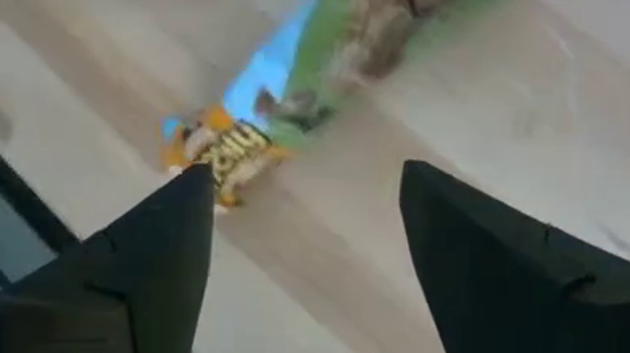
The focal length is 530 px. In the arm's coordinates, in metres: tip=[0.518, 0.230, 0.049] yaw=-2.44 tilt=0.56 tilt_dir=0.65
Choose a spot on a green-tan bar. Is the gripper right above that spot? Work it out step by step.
Green-tan bar: at (369, 31)
Going straight down, the gripper lands at: (398, 121)
Gap right in the picture ≈ -0.003 m
Gap up in the picture ≈ 0.029 m
Picture right, in the arm's axes = (cos(yaw), sin(yaw)) = (cos(-2.44), sin(-2.44)) = (-0.764, -0.645)
Picture up, in the arm's axes = (-sin(yaw), cos(yaw)) = (0.645, -0.764)
Move = gap right * picture right + gap up * picture up = -0.003 * (-0.764, -0.645) + 0.029 * (0.645, -0.764) = (0.021, -0.020) m
Target = tip + move = (0.518, 0.230) + (0.021, -0.020) = (0.539, 0.210) m
Distance to move = sqrt(0.021^2 + (-0.020)^2) = 0.029 m
Lined up (within 0.02 m)? 0.029 >= 0.02, so no
